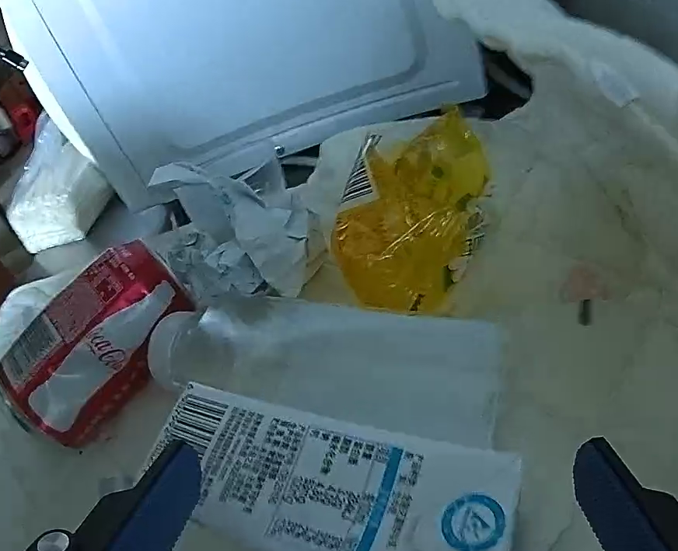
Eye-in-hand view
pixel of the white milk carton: 354,506
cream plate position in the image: Not visible.
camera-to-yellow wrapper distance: 7.7 in.
